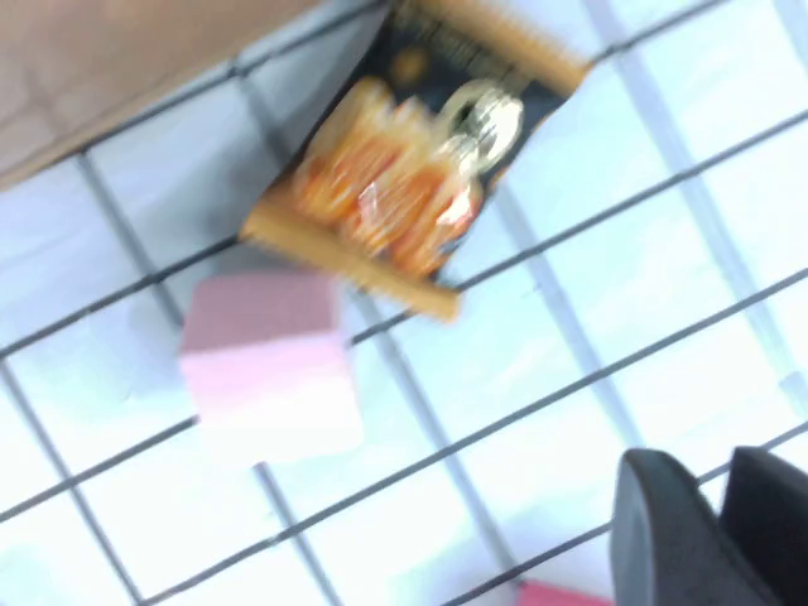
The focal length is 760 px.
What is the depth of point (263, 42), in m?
0.211
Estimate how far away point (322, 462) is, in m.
0.218
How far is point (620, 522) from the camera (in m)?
0.109
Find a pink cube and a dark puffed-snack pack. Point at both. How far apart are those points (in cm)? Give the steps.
Pink cube: at (265, 365), depth ≈ 17.7 cm
Dark puffed-snack pack: at (374, 205), depth ≈ 19.1 cm
Difference in the image plane ≈ 4.6 cm
Depth difference = 19.1 - 17.7 = 1.4 cm
Distance = sqrt(difference in the image plane^2 + depth difference^2) = sqrt(4.6^2 + 1.4^2) = 4.8 cm
